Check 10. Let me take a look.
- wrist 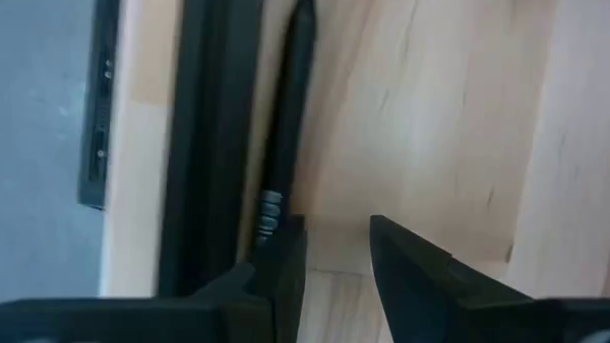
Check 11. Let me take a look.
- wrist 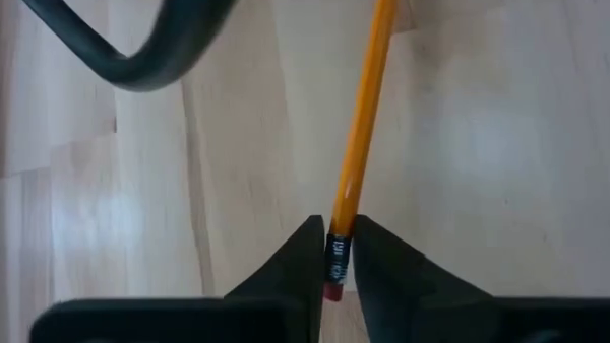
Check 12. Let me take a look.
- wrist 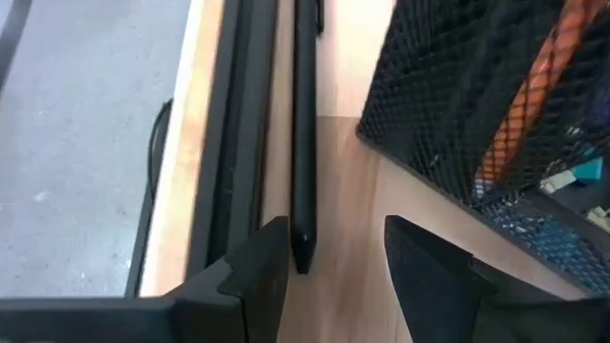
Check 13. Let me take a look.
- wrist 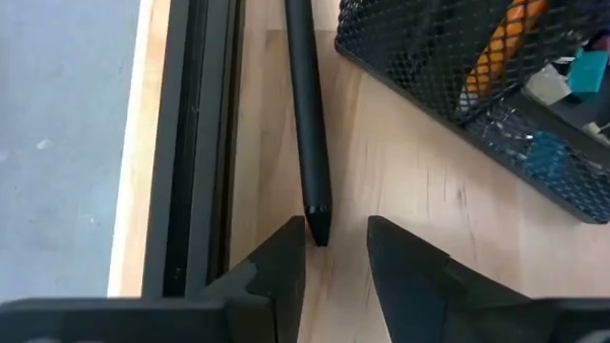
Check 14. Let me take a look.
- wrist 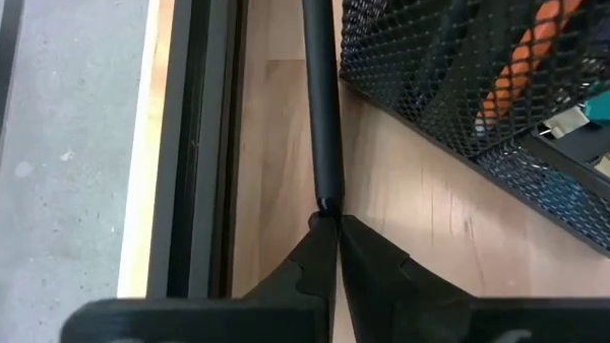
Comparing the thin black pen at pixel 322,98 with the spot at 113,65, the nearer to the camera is the thin black pen at pixel 322,98.
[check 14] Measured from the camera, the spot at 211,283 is 101 mm away.
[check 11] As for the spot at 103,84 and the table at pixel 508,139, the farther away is the spot at 103,84.
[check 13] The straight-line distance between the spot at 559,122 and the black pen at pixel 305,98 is 71 mm.
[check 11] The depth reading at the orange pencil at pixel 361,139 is 93 mm.
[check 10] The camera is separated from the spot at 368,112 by 112 mm.
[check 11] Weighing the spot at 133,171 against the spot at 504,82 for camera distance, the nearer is the spot at 504,82.
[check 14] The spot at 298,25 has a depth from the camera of 131 mm.
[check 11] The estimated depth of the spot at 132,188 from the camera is 155 mm.
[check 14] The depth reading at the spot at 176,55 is 112 mm.
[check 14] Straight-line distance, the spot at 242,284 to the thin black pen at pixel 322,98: 67 mm.
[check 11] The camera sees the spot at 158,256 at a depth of 148 mm.
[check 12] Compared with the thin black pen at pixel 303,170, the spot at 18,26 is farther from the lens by 1240 mm.
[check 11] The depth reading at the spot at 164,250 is 148 mm.
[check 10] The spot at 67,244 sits 978 mm from the camera.
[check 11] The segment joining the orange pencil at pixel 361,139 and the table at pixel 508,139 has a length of 61 mm.
